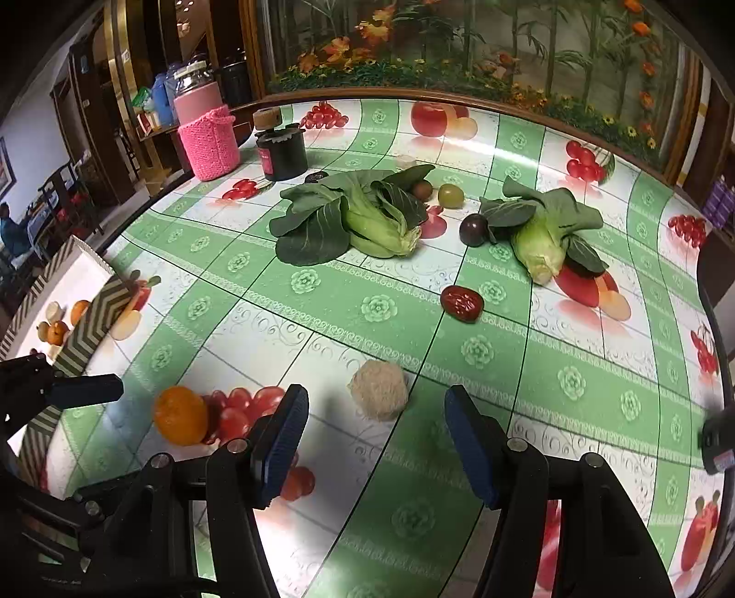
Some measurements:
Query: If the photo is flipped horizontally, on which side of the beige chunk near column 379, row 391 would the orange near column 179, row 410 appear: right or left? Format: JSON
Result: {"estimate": "right"}
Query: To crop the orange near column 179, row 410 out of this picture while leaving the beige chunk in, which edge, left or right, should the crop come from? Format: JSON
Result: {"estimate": "left"}
